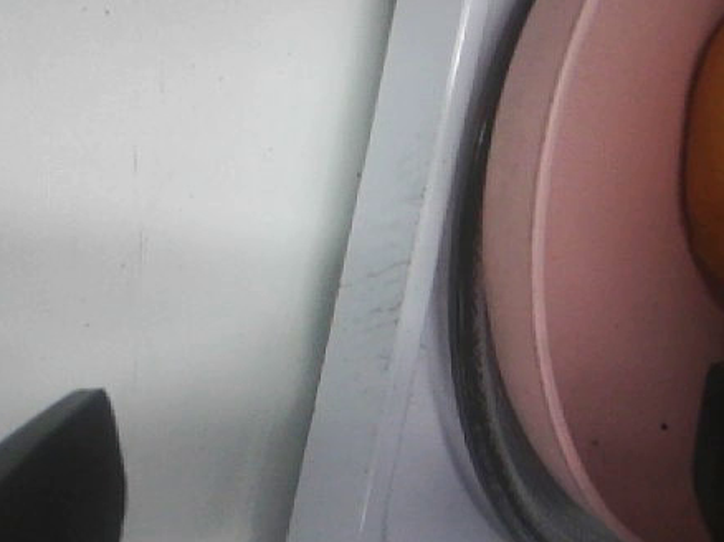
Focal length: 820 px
**Relative to the gripper, how far over to the left or right is the pink plate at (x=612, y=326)? Measure in metres. Answer in JSON. Count right as positive.**
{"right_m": 0.067}

**If the end effector travels 0.08 m straight along where it's pointed, does it stop short of the pink plate? Answer in JSON.**
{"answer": true}

